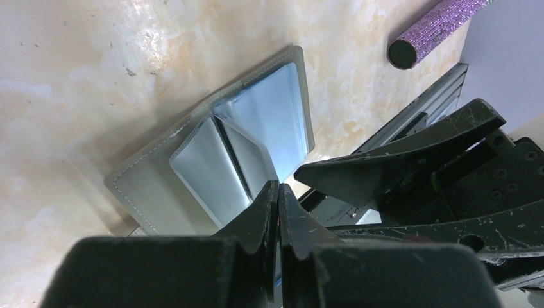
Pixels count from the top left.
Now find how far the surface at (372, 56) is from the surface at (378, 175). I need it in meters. 0.176m
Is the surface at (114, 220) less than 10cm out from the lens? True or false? false
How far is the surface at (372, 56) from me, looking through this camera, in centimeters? 29.9cm
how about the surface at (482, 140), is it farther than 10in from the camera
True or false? false
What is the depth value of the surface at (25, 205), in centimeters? 12.7cm
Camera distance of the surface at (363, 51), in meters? 0.283m
